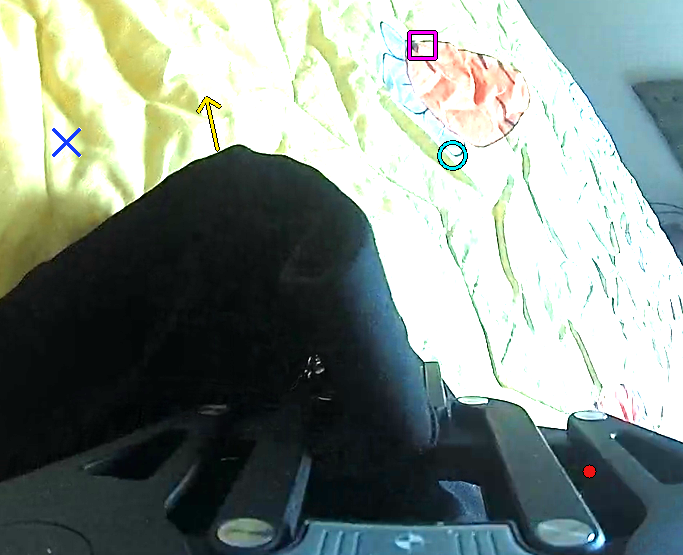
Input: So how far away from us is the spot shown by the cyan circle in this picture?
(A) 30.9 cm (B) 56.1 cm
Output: (A)
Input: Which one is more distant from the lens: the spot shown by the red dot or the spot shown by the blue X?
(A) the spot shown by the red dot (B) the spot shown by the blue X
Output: (B)
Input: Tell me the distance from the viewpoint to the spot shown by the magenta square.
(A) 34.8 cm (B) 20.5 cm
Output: (A)
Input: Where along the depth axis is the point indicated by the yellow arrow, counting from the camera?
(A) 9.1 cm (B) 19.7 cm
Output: (B)
